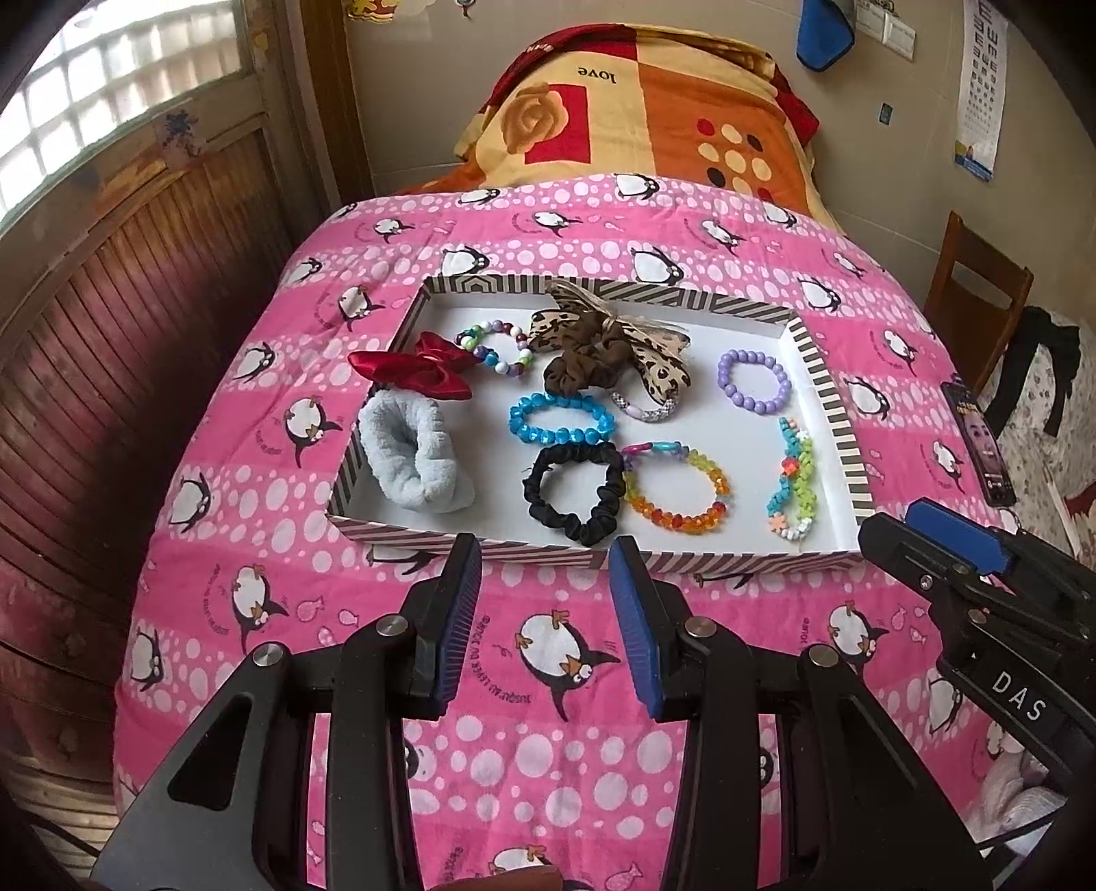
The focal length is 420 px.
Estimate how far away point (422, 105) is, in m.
0.559
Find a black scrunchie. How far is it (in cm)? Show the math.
Position in the image: (588, 533)
Opposite edges: (525, 497), (624, 493)
Size in pixels = √((624 − 525)² + (497 − 493)²) = 99 px
Actual size ≈ 5.9 cm
Distance = focal length × actual size ÷ size in pixels = 420 × 5.9 ÷ 99 = 25.0 cm
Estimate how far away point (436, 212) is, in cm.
44.5
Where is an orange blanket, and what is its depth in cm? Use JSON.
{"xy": [595, 97], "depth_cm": 43.8}
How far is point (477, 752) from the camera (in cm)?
17.4
